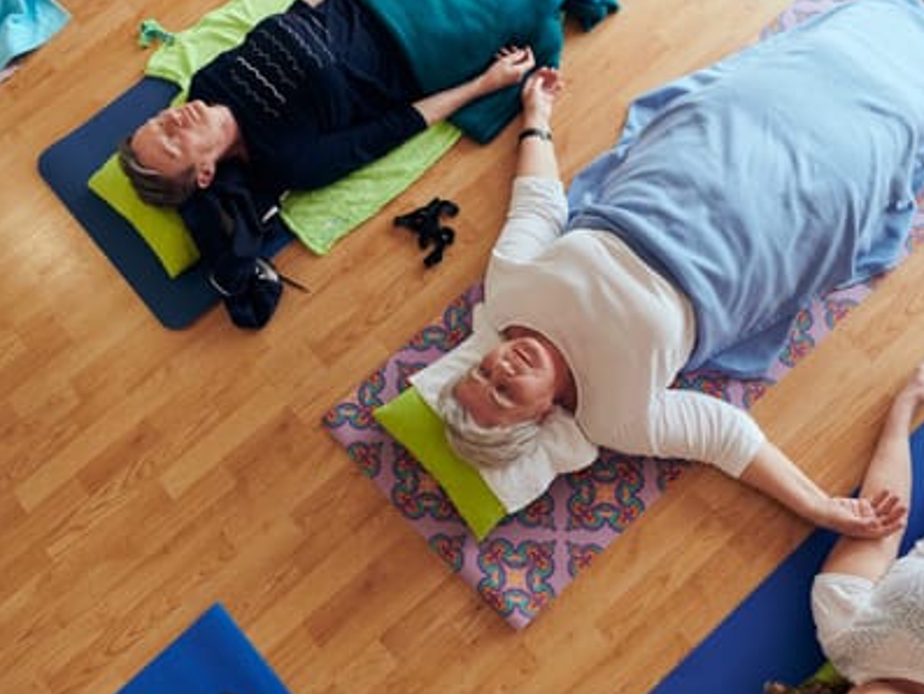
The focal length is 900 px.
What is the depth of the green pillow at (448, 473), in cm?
170.0
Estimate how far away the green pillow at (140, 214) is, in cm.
192.6
